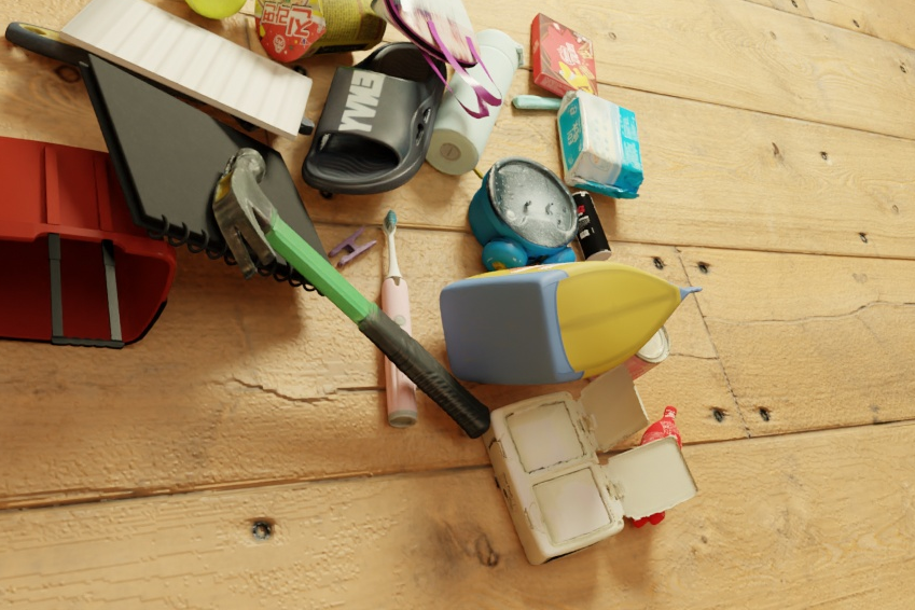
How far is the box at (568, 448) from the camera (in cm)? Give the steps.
Edge pixels: (508, 512), (680, 444)
Actual size ≈ 16.9 cm
Size in the image = sqrt((680 - 508)^2 + (512 - 444)^2) = 185 px
Focal length ≈ 990 px
Depth = focal length * actual size / size in the image = 990 * 16.9 / 185 = 90.4 cm
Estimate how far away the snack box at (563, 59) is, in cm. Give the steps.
Edge pixels: (554, 20), (554, 95)
Actual size ≈ 9.7 cm
Size in the image = 95 - 20 = 75 px
Depth = focal length * actual size / size in the image = 990 * 9.7 / 75 = 128.0 cm
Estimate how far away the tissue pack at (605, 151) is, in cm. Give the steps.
Edge pixels: (598, 96), (598, 193)
Actual size ≈ 11.9 cm
Size in the image = 193 - 96 = 97 px
Depth = focal length * actual size / size in the image = 990 * 11.9 / 97 = 121.5 cm
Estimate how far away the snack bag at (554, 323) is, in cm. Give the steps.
Edge pixels: (439, 314), (699, 290)
Actual size ≈ 24.8 cm
Size in the image = sqrt((699 - 439)^2 + (314 - 290)^2) = 261 px
Depth = focal length * actual size / size in the image = 990 * 24.8 / 261 = 94.1 cm
